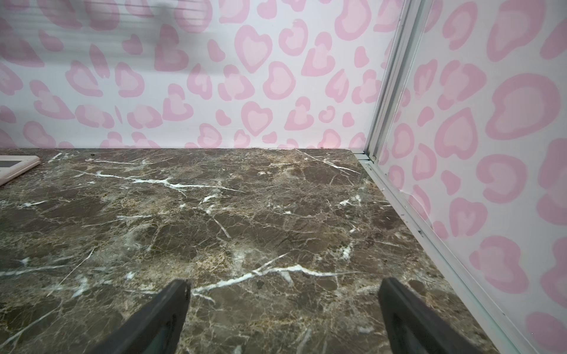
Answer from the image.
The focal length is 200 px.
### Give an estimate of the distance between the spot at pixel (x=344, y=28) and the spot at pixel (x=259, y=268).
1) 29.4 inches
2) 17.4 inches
2) 17.4 inches

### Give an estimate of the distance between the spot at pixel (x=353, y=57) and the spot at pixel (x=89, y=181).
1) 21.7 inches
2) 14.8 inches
1) 21.7 inches

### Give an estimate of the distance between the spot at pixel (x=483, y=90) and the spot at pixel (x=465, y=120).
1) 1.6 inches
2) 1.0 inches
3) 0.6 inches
1) 1.6 inches

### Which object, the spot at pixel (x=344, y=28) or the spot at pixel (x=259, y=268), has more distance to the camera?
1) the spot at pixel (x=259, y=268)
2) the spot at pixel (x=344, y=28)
2) the spot at pixel (x=344, y=28)

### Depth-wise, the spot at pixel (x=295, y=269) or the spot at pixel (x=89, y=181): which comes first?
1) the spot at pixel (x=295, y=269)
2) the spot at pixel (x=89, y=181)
1) the spot at pixel (x=295, y=269)

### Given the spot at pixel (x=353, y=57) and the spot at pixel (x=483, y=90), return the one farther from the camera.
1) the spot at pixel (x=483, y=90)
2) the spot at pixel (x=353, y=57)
2) the spot at pixel (x=353, y=57)

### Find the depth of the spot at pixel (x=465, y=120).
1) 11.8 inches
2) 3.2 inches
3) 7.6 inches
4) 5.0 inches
1) 11.8 inches

